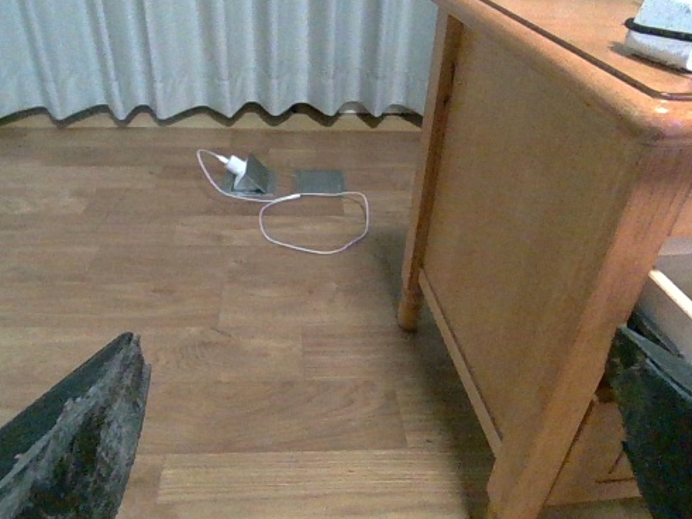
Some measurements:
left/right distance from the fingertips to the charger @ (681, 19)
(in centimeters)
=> 20.0 to the right
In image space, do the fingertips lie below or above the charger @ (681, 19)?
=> below
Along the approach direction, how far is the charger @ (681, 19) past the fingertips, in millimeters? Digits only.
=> 263
